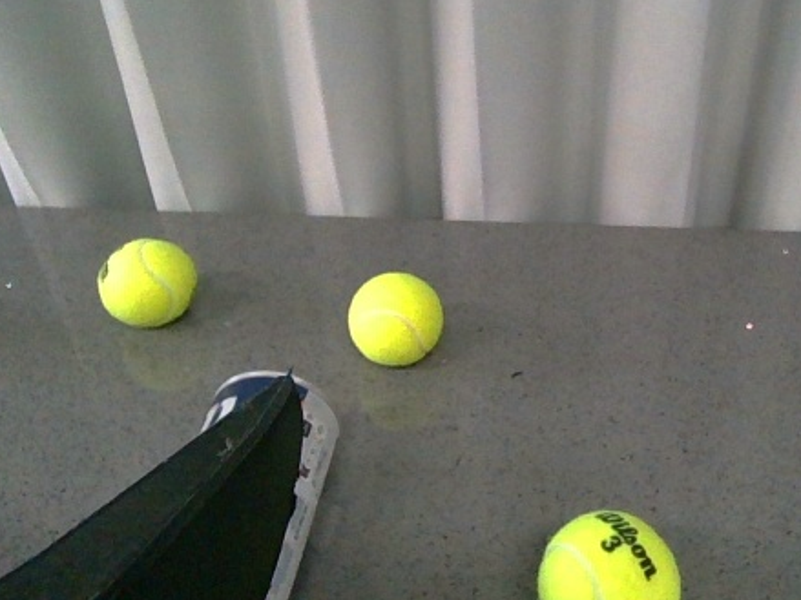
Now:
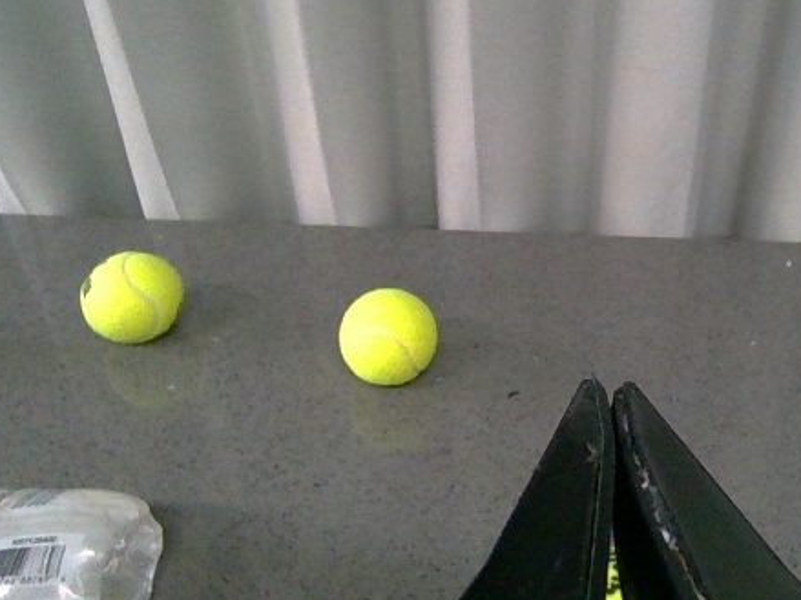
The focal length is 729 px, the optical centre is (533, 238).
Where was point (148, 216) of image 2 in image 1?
[160, 207]
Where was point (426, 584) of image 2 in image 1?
[433, 550]
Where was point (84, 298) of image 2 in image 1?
[102, 282]
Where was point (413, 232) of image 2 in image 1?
[418, 222]
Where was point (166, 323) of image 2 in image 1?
[181, 307]
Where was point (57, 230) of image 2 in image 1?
[72, 221]
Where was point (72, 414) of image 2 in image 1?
[91, 394]
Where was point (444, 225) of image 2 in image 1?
[448, 215]
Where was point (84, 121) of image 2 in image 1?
[98, 115]
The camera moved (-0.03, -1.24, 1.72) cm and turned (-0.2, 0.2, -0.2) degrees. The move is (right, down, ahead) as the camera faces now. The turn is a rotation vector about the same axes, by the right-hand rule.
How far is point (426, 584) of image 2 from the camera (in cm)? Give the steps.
In image 1: (433, 550)
Lens distortion: small
Without the rotation = (433, 550) rotated by (0.2, -0.2, 0.2) degrees = (429, 547)
Disparity in y = 547 − 584 = -37 px
Pixels from centre = 547 − 238 = 309 px
Depth = (focal length × move down − pixels from centre × move ahead) ÷ disparity = (729 × (-1.24) − 309 × 1.72) ÷ (-37) = (-903.96 − 531.48) ÷ (-37) = -1435.44 ÷ (-37) = 38.8 cm
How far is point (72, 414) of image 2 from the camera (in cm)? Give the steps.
In image 1: (91, 394)
Lens distortion: small
Without the rotation = (91, 394) rotated by (0.2, -0.2, 0.2) degrees = (87, 390)
Disparity in y = 390 − 414 = -24 px
Pixels from centre = 390 − 238 = 152 px
Depth = (focal length × move down − pixels from centre × move ahead) ÷ disparity = (729 × (-1.24) − 152 × 1.72) ÷ (-24) = (-903.96 − 261.44) ÷ (-24) = -1165.4 ÷ (-24) = 48.6 cm
